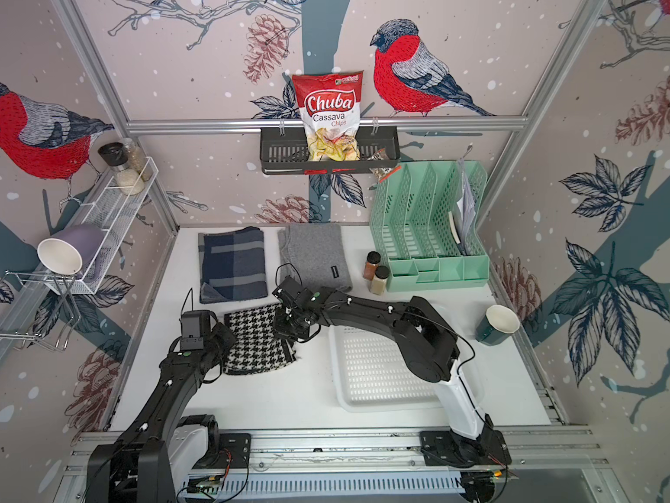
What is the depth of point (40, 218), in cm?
69.7
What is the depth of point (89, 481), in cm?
40.0
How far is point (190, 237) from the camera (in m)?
1.227
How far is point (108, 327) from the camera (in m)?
0.889
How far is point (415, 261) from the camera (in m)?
1.008
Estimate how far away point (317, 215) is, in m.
1.258
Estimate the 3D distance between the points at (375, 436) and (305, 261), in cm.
54.4
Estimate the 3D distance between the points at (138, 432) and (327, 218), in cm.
96.4
